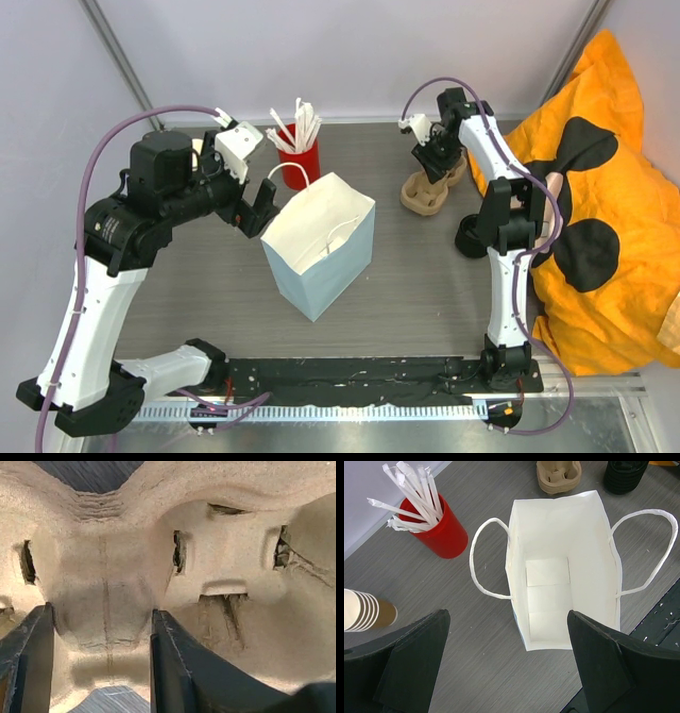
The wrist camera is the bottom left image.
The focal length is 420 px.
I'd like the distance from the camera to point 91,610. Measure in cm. 14.2 cm
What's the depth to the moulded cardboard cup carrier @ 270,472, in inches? 5.0 in
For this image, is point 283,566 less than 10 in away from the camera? yes
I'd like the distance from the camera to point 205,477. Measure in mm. 125 mm
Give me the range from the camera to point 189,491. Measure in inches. 5.0 in
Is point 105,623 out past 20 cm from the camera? no
